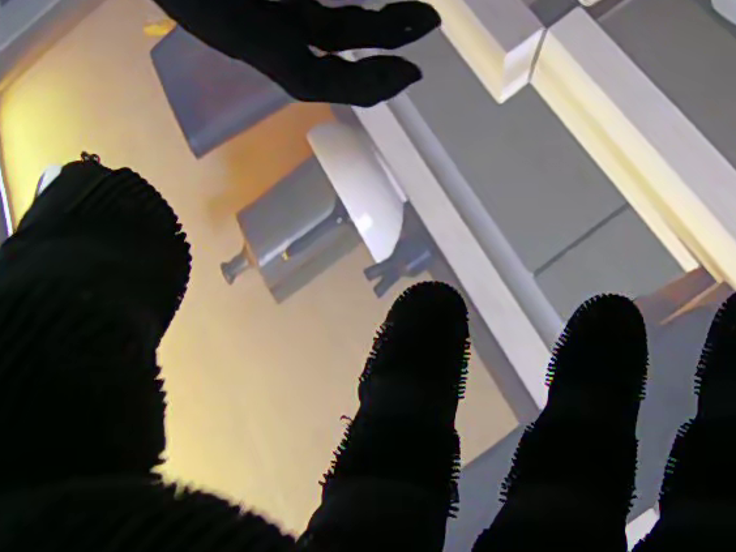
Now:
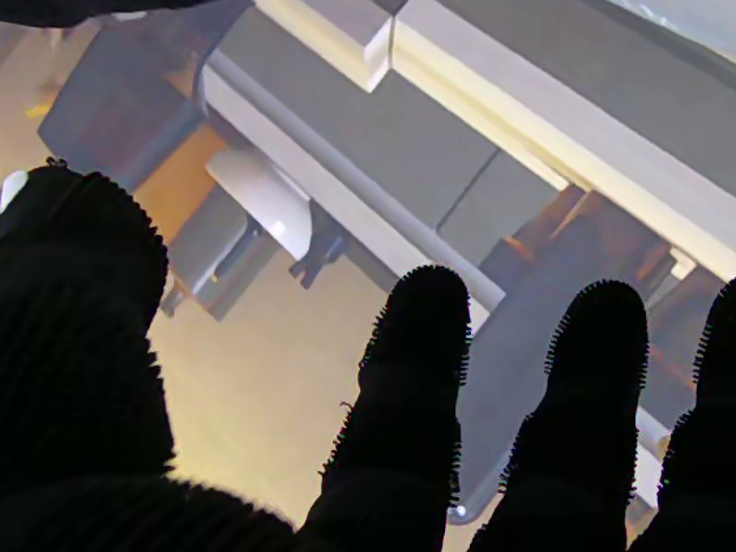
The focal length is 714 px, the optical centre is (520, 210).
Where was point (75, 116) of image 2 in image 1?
[189, 49]
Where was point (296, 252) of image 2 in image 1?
[377, 254]
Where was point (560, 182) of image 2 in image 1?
[688, 261]
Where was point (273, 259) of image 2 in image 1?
[351, 253]
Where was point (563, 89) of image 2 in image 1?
[719, 158]
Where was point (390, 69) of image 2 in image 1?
[528, 84]
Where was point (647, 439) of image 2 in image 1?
out of view
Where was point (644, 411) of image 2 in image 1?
out of view
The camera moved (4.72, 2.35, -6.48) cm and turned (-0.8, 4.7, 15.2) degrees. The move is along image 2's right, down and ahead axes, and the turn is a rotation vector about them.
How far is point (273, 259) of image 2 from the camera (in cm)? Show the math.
Same point in image 1: (351, 253)
Lens distortion: small
Without the rotation = (351, 253) rotated by (0.8, -4.7, -15.2) degrees = (305, 295)
Parallax in y = 295 − 259 = 36 px
Pixels from centre = 295 − 210 = 85 px
Depth = (focal length × move down − pixels from centre × move ahead) / parallax = (714 × 2.35 − 85 × (-6.48)) / 36 = (1677.9 − (-550.8)) / 36 = 2228.7 / 36 = 61.9 cm
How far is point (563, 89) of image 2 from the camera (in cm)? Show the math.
Same point in image 1: (719, 158)
Lens distortion: small
Without the rotation = (719, 158) rotated by (0.8, -4.7, -15.2) degrees = (637, 107)
Parallax in x = 637 − 563 = 74 px
Pixels from centre = 637 − 520 = 117 px
Depth = (focal length × move right − pixels from centre × move ahead) / parallax = (714 × 4.72 − 117 × (-6.48)) / 74 = (3370.08 − (-758.16)) / 74 = 4128.24 / 74 = 55.8 cm
